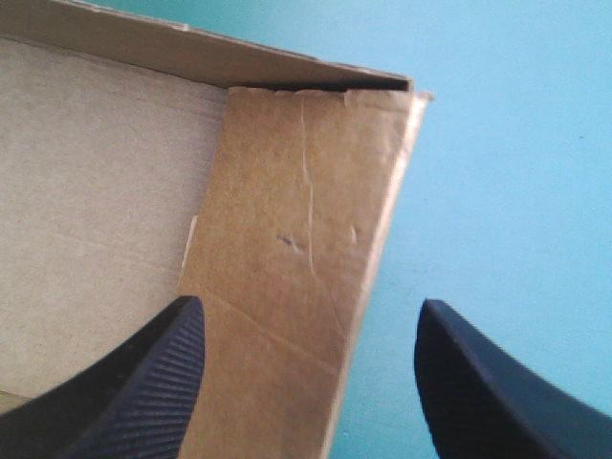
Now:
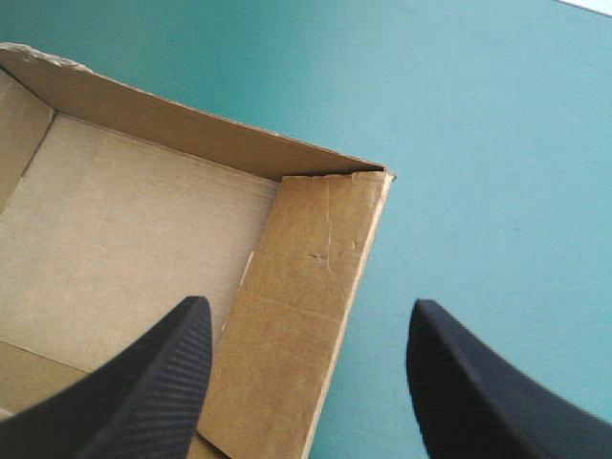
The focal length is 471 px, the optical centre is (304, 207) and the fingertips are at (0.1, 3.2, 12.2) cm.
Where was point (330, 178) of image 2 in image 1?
[306, 96]
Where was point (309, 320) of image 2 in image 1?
[285, 356]
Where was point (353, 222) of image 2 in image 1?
[351, 189]
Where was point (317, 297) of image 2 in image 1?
[296, 317]
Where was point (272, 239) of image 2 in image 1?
[220, 199]
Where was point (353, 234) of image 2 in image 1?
[352, 214]
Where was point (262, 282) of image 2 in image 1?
[211, 270]
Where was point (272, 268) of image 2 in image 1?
[223, 249]
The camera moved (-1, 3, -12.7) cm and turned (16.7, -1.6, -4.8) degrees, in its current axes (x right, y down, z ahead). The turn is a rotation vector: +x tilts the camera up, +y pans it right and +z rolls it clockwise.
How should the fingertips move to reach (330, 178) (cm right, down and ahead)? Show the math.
Same point in image 1: (306, 96)
Lens distortion: small
With the camera's turn undone = (306, 96) rotated by (-16.7, 1.6, 4.8) degrees = (322, 236)
Shift in y = 236 - 178 = 58 px
Pixels from centre = 236 - 207 = 29 px
Depth = (focal length * move down - pixels from centre * move ahead) / shift = (471 * 3 - 29 * (-12.7)) / 58 = (1413 - (-368.3)) / 58 = 1781.3 / 58 = 30.7 cm
Right of the camera = (x - centre x) * depth / focal length = (330 - 304) * 30.7 / 471 = 1.7 cm
Down from the camera = (y - centre y) * depth / focal length = (178 - 207) * 30.7 / 471 = -1.9 cm
From the fingertips = (right, down, depth) - fingertips = (1.7, -1.9, 30.7) - (0.1, 3.2, 12.2) = (1.6, -5.1, 18.5) cm
Would closing now pinch that exact spot? no
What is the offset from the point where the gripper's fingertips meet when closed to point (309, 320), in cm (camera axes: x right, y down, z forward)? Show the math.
Same point in image 1: (285, 356)
Lens distortion: small
With the camera's turn undone = (285, 356) rotated by (-16.7, 1.6, 4.8) degrees = (276, 525)
Shift in y = 525 - 320 = 205 px
Pixels from centre = 525 - 207 = 318 px
Depth = (focal length * move down - pixels from centre * move ahead) / shift = (471 * 3 - 318 * (-12.7)) / 205 = (1413 - (-4038.6)) / 205 = 5451.6 / 205 = 26.6 cm
Right of the camera = (x - centre x) * depth / focal length = (309 - 304) * 26.6 / 471 = 0.3 cm
Down from the camera = (y - centre y) * depth / focal length = (320 - 207) * 26.6 / 471 = 6.4 cm
From the fingertips = (right, down, depth) - fingertips = (0.3, 6.4, 26.6) - (0.1, 3.2, 12.2) = (0.2, 3.2, 14.4) cm
Would closing now pinch that exact spot? no
